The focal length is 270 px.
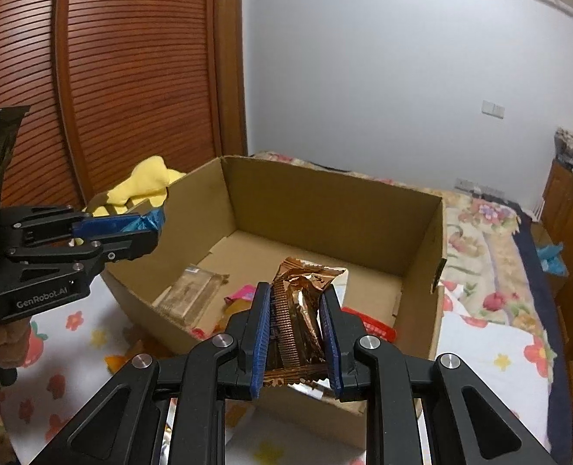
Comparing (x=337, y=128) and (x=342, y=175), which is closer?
(x=342, y=175)

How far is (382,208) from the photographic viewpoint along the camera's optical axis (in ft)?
0.960

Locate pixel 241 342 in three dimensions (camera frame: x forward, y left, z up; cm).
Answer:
(7.7, 1.4, -3.4)

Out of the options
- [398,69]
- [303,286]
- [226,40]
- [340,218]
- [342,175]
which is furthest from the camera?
[226,40]

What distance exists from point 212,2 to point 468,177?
1.956 metres

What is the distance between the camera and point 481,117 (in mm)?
1324

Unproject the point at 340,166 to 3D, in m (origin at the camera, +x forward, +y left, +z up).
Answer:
(2.076, -0.434, 0.535)

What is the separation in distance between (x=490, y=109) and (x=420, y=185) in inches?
32.27

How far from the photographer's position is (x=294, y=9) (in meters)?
1.482

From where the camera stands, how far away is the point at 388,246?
31.2cm

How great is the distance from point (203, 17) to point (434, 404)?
132.8cm

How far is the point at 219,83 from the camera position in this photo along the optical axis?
107.6cm

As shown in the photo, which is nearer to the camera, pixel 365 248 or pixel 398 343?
pixel 398 343

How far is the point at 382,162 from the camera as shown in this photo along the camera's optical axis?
6.192ft

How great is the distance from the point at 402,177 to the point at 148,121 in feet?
5.727

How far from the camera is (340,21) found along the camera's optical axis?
140.8 centimetres

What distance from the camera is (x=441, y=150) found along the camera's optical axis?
5.267ft
